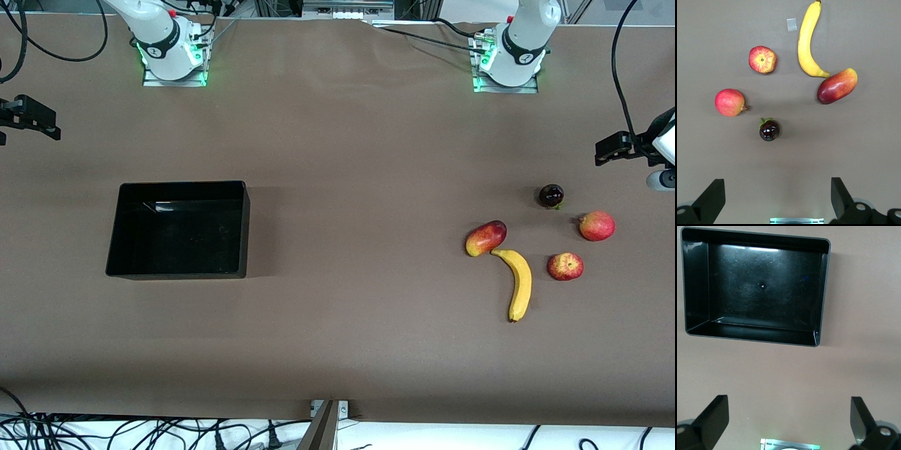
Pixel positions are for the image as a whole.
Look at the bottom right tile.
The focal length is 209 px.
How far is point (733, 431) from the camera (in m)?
0.667
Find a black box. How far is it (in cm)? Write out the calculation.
Location: (696, 282)
Opposite edges: (747, 339), (756, 233)
Apparent size = √((756 − 747)² + (339 − 233)²) = 106 px
True size ≈ 24.3 cm
Depth = focal length × true size ÷ apparent size = 209 × 24.3 ÷ 106 = 47.9 cm
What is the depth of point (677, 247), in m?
0.540
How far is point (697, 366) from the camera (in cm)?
61.6
